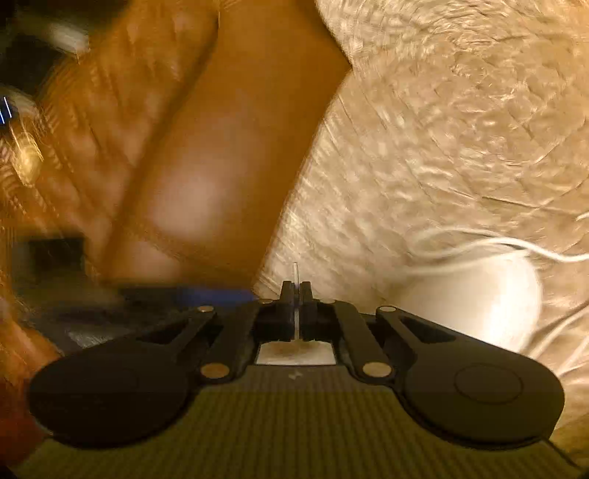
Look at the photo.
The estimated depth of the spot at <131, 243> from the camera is 42cm.
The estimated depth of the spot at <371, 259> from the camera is 30cm.
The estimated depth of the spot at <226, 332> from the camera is 7cm.
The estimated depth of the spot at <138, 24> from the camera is 38cm.
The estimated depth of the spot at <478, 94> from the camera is 24cm.
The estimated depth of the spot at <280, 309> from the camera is 10cm.
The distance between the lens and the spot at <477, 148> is 23cm.
